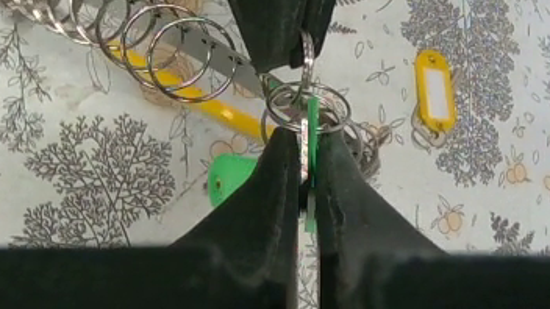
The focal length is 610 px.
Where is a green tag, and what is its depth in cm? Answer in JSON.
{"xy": [230, 170], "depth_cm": 26.7}
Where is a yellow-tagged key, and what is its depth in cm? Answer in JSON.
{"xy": [438, 113], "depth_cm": 33.8}
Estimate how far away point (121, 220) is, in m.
0.252
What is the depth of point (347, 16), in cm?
33.4
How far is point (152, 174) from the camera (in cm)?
26.3
